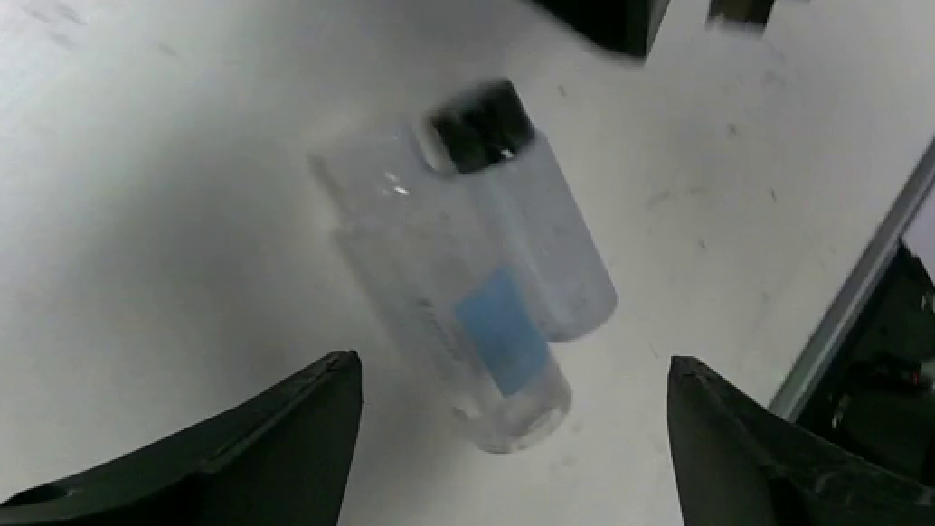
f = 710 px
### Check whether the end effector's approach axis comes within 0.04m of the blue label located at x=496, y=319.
No

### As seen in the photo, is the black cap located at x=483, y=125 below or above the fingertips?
The black cap located at x=483, y=125 appears above the fingertips in the photo.

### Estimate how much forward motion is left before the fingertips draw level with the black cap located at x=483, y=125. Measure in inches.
Something like 3.9in.

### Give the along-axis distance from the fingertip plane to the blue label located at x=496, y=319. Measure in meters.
The blue label located at x=496, y=319 is 0.057m ahead.

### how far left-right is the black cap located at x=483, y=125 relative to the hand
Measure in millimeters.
That's 12mm left.

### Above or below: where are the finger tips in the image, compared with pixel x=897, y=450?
The finger tips appear above pixel x=897, y=450 in the image.

